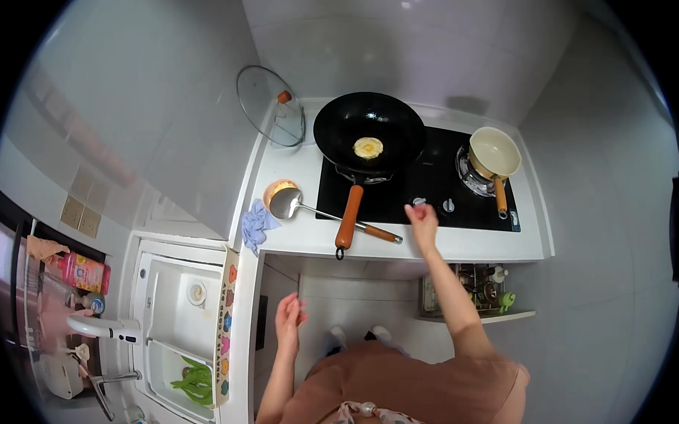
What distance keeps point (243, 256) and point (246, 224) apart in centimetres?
9.5

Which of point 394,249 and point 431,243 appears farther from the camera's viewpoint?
point 394,249

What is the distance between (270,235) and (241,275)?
0.487 ft

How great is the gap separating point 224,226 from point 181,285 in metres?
0.455

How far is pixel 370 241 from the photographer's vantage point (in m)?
0.617

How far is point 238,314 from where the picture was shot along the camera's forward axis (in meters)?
0.552

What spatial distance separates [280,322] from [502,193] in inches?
26.05

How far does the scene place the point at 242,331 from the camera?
0.531 metres

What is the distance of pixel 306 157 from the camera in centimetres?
75.6

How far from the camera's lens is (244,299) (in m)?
0.569

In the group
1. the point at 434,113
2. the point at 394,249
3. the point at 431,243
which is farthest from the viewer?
the point at 434,113

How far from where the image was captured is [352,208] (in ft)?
1.616

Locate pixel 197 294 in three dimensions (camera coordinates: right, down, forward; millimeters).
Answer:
(-606, 343, 791)

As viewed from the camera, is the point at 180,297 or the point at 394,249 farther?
the point at 180,297

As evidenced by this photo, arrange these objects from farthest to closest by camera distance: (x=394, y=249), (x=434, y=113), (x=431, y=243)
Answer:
(x=434, y=113)
(x=394, y=249)
(x=431, y=243)

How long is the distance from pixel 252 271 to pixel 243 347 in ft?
0.738

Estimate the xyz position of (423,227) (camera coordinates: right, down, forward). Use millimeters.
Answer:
(198, 34, 513)

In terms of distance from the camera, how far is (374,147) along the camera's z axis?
684 millimetres

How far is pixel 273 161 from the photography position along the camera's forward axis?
2.502ft

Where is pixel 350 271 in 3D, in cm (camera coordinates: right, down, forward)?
(6.1, 33.3, 125.0)

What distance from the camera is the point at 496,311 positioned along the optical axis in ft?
2.367

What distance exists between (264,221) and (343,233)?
0.293m
